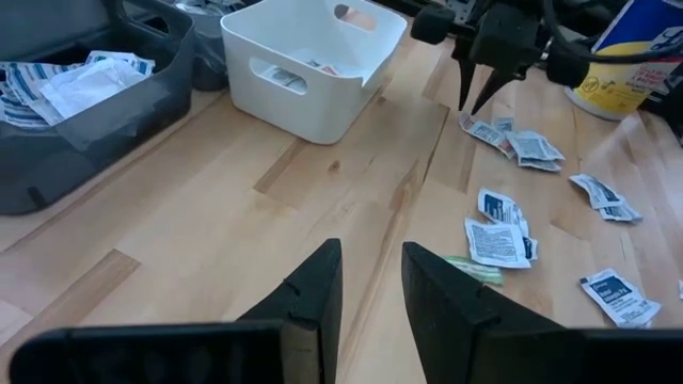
- camera-to-spot at pixel x=267, y=185 distance (cm): 31.3
- distance camera to the spot at pixel x=156, y=310 (cm): 22.4
- sensor-to-spot at pixel x=473, y=269 distance (cm): 29.8
- the spot at pixel x=145, y=212 compared to the spot at pixel x=342, y=178, nearer: spot at pixel x=145, y=212
- measured depth of the spot at pixel x=384, y=92 (cm): 45.8
- the spot at pixel x=550, y=177 observed depth (cm): 41.4
